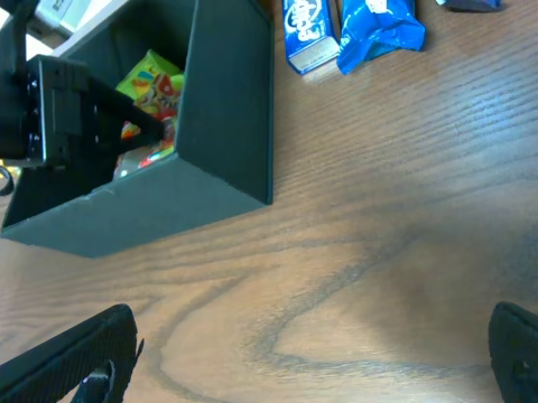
What's the image-vertical offset of the small blue packet at x=383, y=29 from the gripper's line in the wrist camera (meters)? A rough figure will do.
0.07 meters up
what sideways move puts the gripper in line with the small blue packet at x=383, y=29 (meters)? A rough figure will do.
0.04 meters to the right
Compute the distance along the gripper's forward axis from the finger tips to the small blue packet at x=383, y=29. Report lengths in meters. A rough figure will do.
roughly 0.17 meters
